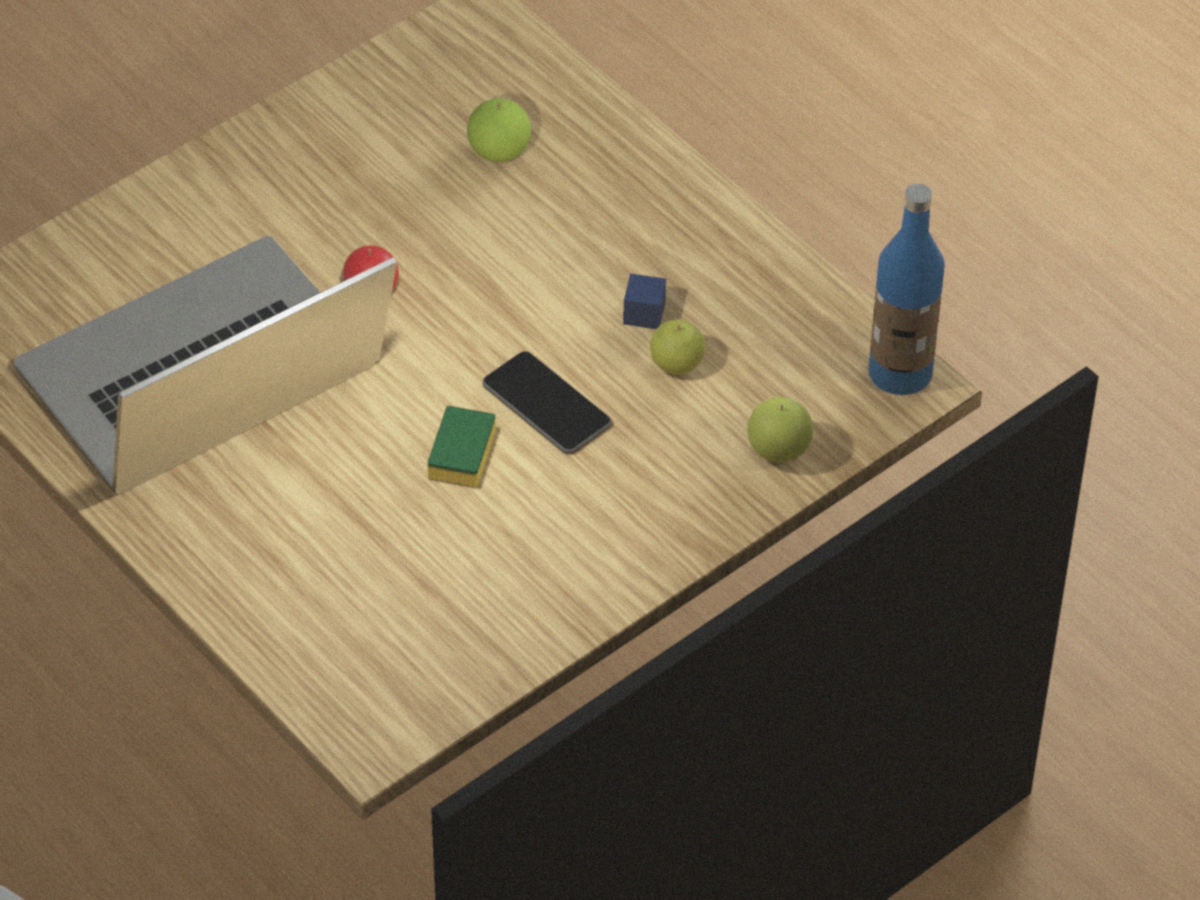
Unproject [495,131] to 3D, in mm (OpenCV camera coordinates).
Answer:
(-127, -386, 4717)

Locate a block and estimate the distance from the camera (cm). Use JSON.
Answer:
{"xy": [644, 301], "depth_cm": 456.6}

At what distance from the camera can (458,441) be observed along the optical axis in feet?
14.584

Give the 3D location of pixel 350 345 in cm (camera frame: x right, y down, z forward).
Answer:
(-28.7, -12.0, 447.1)

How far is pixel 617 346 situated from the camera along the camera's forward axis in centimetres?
457.9

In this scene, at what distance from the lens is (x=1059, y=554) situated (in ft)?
14.995

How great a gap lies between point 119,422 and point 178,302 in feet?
1.161

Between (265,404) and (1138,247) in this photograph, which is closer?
(265,404)

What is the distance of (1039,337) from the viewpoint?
5469 millimetres

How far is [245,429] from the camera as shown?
448.7 cm

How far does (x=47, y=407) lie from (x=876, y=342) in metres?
0.962

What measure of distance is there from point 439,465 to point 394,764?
398mm

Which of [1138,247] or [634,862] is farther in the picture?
[1138,247]

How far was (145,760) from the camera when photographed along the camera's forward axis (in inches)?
196.50

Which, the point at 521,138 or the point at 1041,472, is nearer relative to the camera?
the point at 1041,472

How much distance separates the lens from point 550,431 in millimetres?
4483

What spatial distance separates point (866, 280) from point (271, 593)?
146.7 centimetres

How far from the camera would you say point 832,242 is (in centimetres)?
558.3

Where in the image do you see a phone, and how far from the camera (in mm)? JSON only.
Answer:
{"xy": [547, 402], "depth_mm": 4511}
